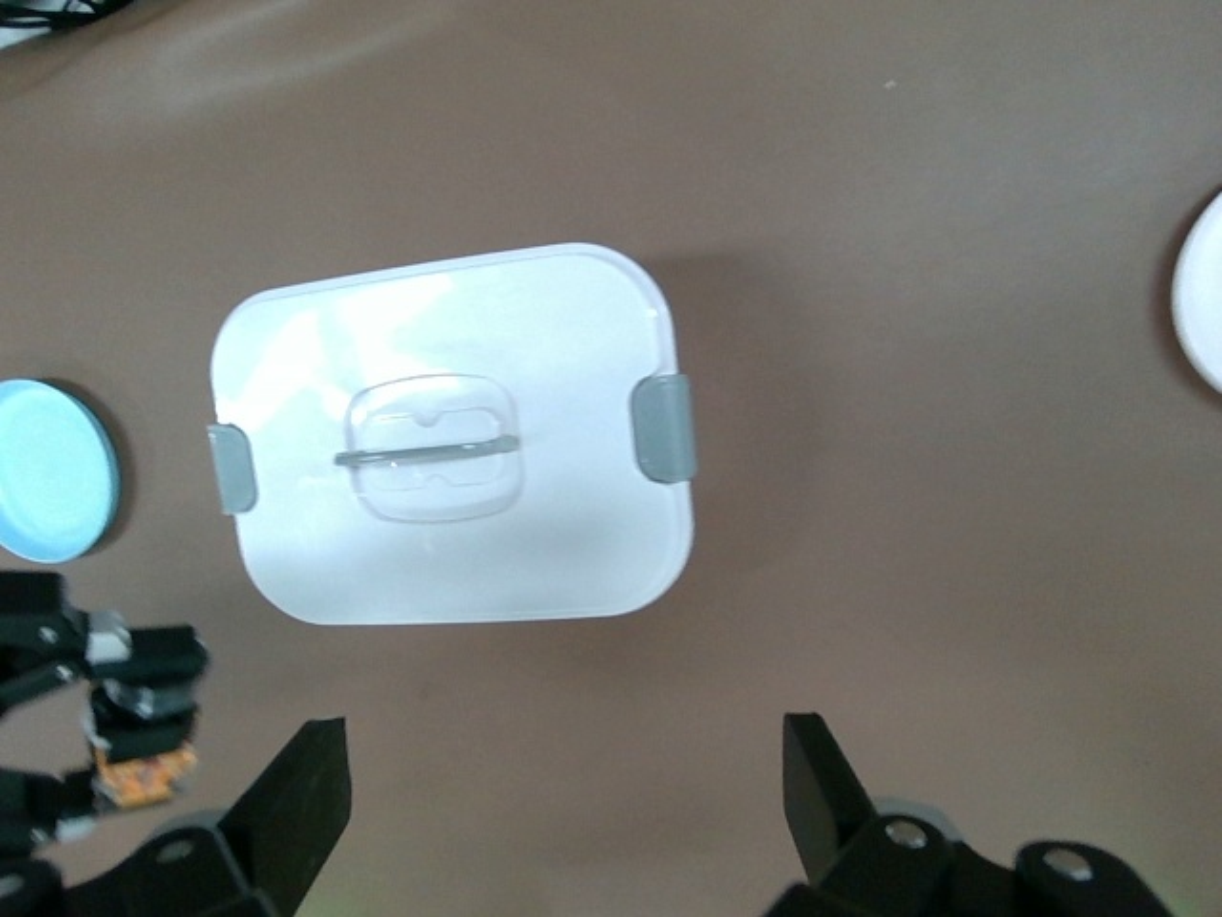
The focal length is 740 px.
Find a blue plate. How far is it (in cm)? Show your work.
Position in the image: (58, 453)
Edges: (60, 390), (60, 560)
Size in pixels = 560 − 390 = 170 px
Physical size ≈ 17.5 cm
Depth = focal length × physical size / size in pixels = 740 × 17.5 / 170 = 76.2 cm
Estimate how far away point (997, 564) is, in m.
0.576
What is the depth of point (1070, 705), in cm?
57.9
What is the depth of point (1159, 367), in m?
0.532
